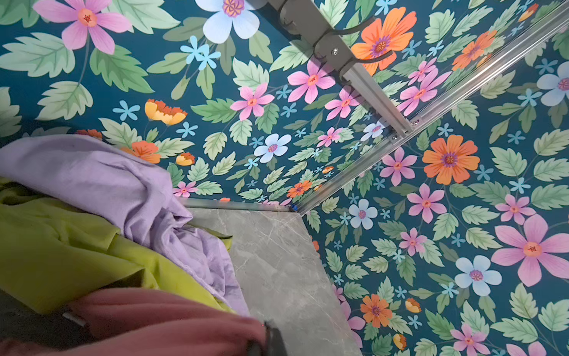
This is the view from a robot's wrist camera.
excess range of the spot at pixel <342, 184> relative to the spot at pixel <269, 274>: 9 inches
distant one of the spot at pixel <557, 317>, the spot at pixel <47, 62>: The spot at pixel <557, 317>
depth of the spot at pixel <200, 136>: 18 inches
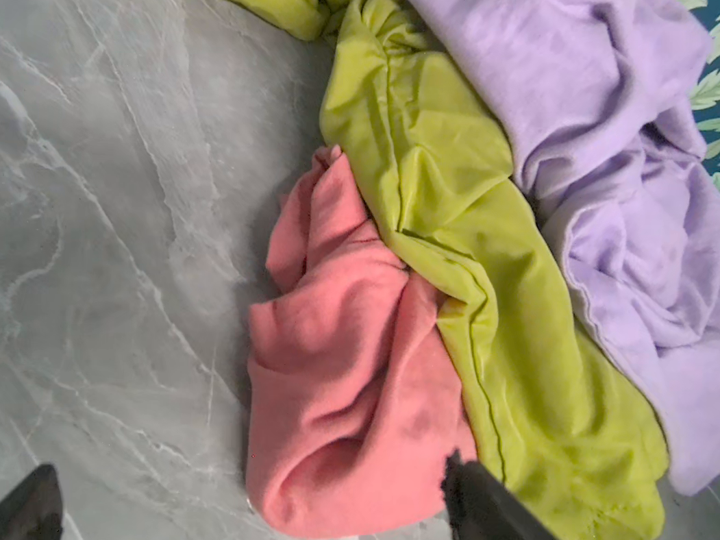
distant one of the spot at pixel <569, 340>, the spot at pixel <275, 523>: The spot at pixel <569, 340>
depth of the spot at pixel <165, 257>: 8 inches
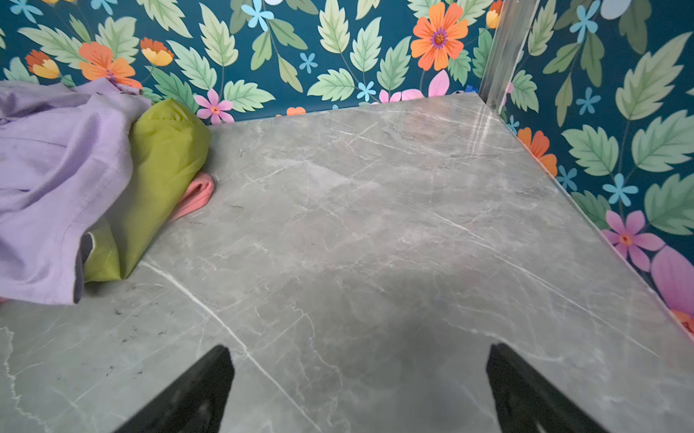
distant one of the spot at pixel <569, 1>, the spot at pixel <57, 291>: The spot at pixel <569, 1>
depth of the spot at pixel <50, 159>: 10 inches
